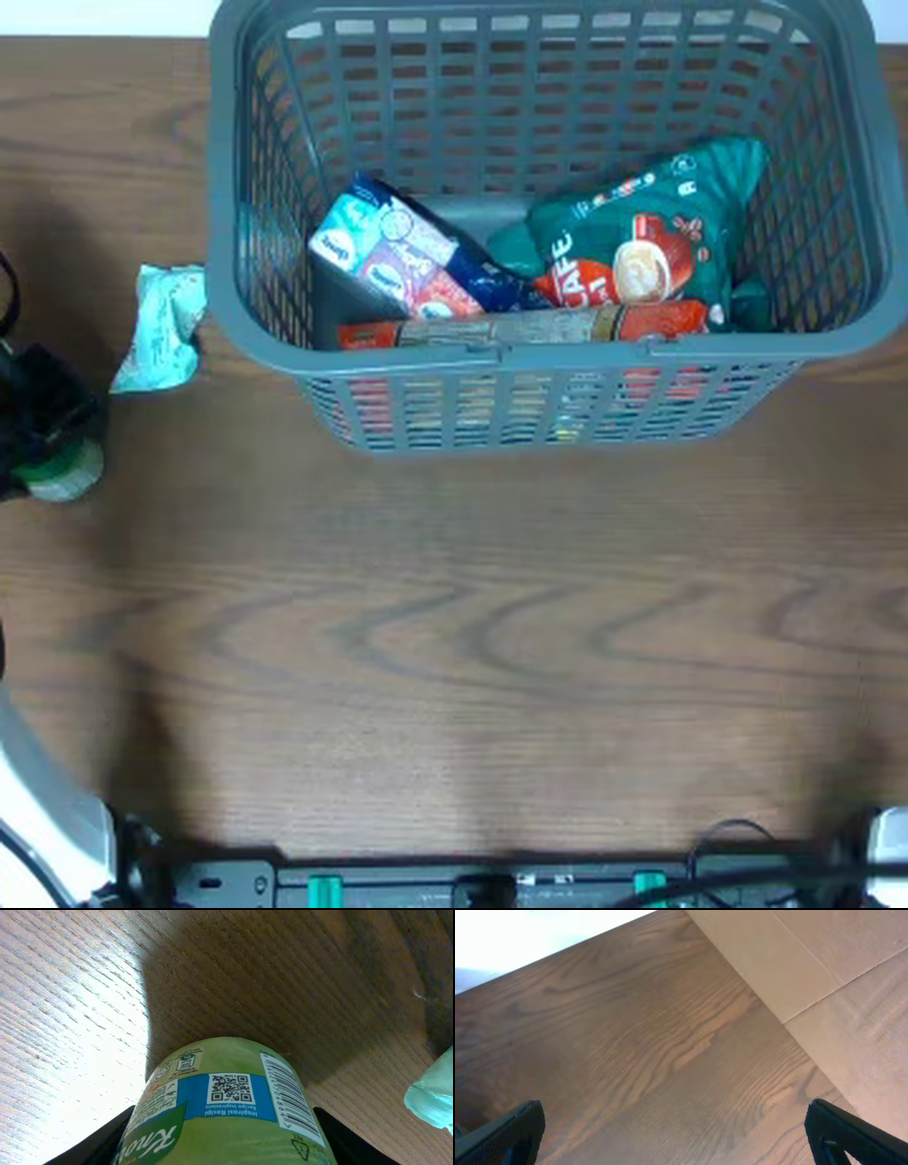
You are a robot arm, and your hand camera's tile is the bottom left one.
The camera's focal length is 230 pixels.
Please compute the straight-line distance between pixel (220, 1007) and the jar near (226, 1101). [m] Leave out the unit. 0.041
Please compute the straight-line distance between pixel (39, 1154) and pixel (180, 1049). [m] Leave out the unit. 0.103
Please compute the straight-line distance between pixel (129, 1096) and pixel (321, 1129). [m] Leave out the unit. 0.083
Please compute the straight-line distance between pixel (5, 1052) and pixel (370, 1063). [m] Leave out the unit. 0.157
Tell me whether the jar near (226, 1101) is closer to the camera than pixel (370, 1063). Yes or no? Yes.
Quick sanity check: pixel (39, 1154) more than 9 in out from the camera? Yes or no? No.
